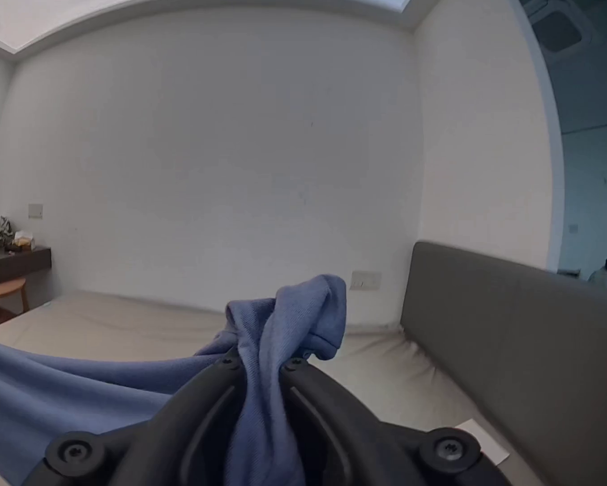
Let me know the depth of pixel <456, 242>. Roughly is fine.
107 cm
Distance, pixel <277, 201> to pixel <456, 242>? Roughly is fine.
89 cm
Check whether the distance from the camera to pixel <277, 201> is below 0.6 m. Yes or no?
No
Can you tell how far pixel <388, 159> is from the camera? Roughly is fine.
133 cm
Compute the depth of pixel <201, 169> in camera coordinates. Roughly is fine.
120 cm
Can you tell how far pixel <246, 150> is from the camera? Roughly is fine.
122 cm
